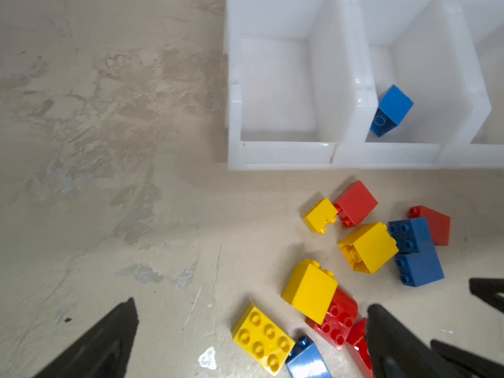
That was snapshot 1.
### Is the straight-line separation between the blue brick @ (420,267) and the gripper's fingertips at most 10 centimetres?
No.

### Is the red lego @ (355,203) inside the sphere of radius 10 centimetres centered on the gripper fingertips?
No.

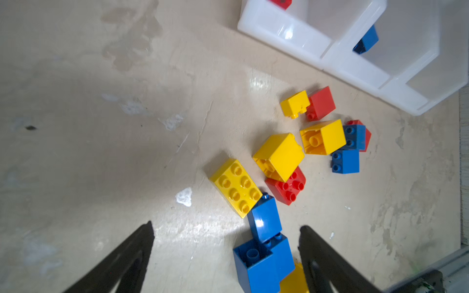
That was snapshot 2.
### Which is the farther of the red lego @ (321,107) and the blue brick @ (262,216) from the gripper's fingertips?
The red lego.

